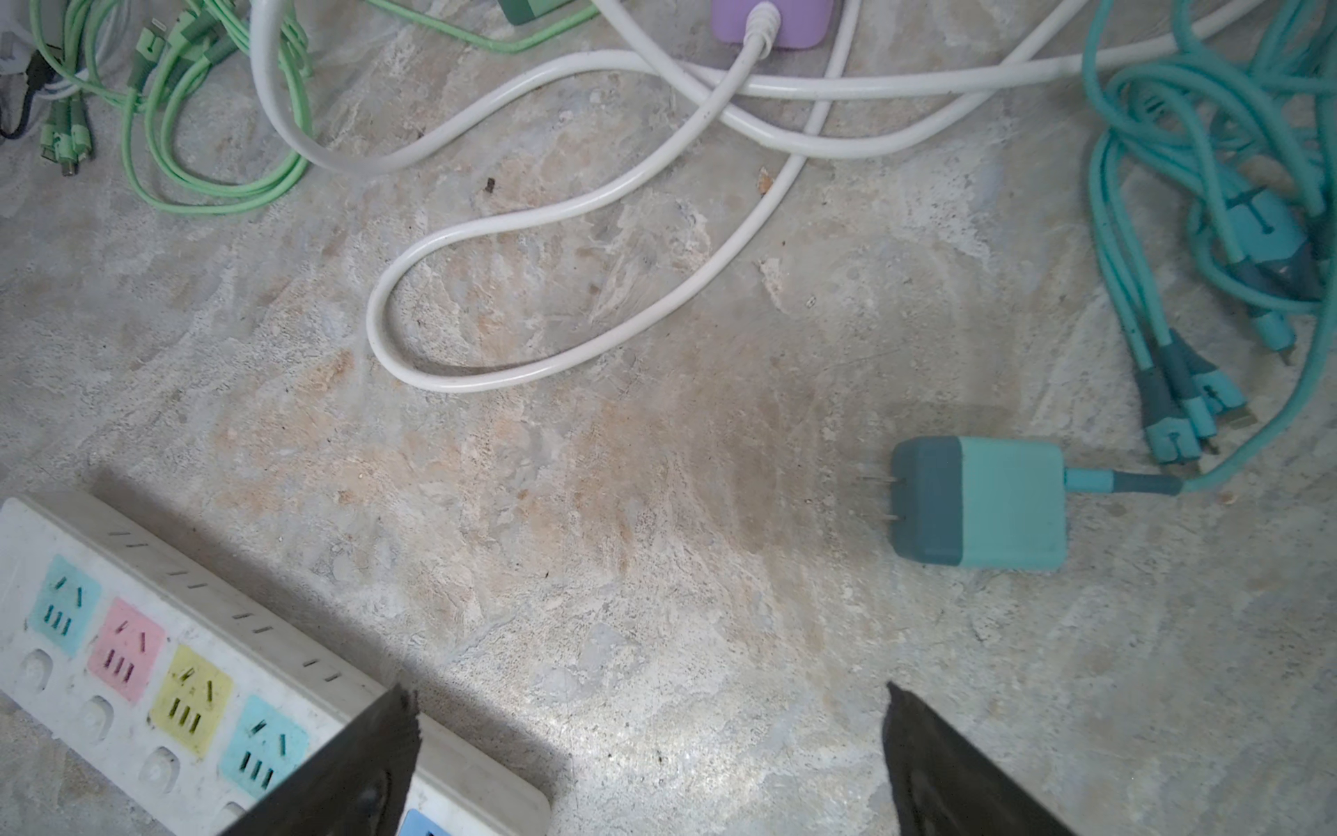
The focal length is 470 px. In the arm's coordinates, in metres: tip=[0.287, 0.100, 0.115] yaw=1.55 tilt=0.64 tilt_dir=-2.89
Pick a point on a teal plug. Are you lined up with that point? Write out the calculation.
Teal plug: at (990, 504)
Spot straight below the gripper: (687, 618)
Offset right in the picture: about 0.103 m
Offset up in the picture: about 0.042 m
Picture right, in the arm's axes = (cos(yaw), sin(yaw)) = (cos(1.55), sin(1.55)) = (0.021, 1.000)
Picture up, in the arm's axes = (-sin(yaw), cos(yaw)) = (-1.000, 0.021)
Move = offset right * picture right + offset up * picture up = 0.103 * (0.021, 1.000) + 0.042 * (-1.000, 0.021) = (-0.040, 0.104) m
Target = tip + move = (0.287, 0.100) + (-0.040, 0.104) = (0.247, 0.204) m
Distance to move = sqrt((-0.040)^2 + 0.104^2) = 0.111 m
Lined up (within 0.02 m)? 0.111 >= 0.02, so no
